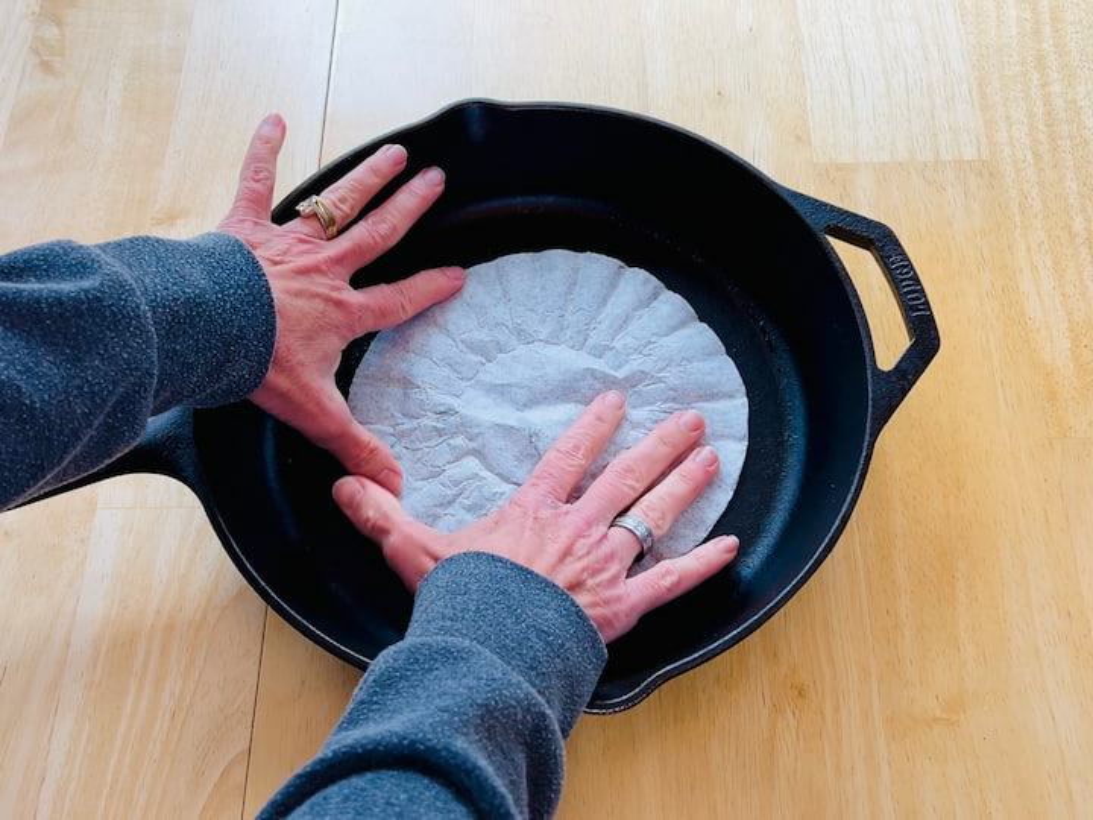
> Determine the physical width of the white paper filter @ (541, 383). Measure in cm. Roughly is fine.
19 cm
